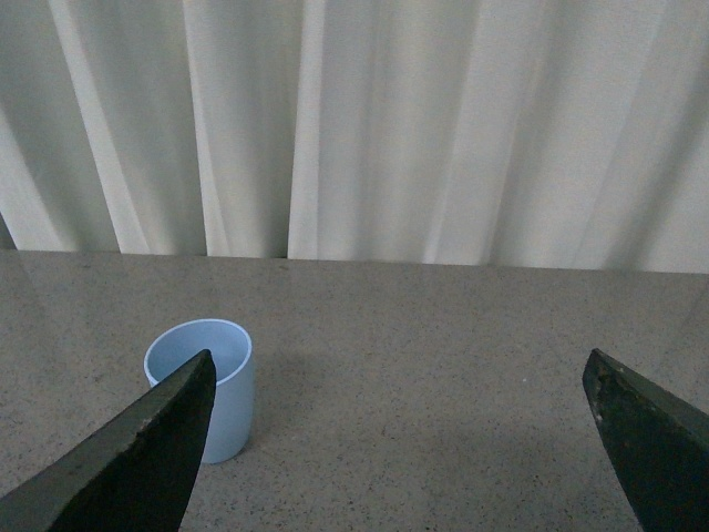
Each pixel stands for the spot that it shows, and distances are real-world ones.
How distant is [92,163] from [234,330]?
40.7 cm

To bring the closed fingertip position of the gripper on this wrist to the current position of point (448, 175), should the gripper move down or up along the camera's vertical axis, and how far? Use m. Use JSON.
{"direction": "up", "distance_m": 0.149}

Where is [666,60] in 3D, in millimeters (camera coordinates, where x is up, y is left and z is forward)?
(240, -354, 497)

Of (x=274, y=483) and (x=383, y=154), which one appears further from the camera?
(x=383, y=154)

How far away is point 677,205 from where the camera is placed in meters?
0.603

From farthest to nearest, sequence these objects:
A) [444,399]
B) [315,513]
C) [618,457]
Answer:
[444,399]
[315,513]
[618,457]

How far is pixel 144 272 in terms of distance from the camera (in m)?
0.638

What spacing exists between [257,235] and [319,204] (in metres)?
0.111

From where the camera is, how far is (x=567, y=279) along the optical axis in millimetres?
632

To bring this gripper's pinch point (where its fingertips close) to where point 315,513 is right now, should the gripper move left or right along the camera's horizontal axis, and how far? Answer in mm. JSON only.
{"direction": "left", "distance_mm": 39}

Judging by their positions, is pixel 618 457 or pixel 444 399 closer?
pixel 618 457

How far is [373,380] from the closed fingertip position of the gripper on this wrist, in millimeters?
364

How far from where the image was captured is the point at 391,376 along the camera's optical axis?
0.459 m

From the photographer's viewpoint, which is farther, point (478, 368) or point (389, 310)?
point (389, 310)

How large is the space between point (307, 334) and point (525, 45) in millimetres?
410

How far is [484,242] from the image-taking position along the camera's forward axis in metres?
0.642

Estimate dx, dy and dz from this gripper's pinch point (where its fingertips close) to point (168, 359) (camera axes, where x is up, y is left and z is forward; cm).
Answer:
(-4.9, 15.9, 25.6)

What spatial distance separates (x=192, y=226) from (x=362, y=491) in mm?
486

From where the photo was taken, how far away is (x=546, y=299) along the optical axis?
58.6cm

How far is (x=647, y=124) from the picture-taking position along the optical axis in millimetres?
540

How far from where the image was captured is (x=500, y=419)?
41.1cm

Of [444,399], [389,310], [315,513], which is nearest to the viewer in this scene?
[315,513]

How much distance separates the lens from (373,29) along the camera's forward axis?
500 mm

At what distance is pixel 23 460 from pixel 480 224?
0.569 meters

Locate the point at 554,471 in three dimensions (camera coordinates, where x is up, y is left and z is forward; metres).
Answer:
(-0.165, -0.166, 0.363)

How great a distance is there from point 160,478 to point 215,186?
0.560m

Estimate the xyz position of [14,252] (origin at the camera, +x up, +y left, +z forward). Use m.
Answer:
(0.032, 0.535, 0.691)
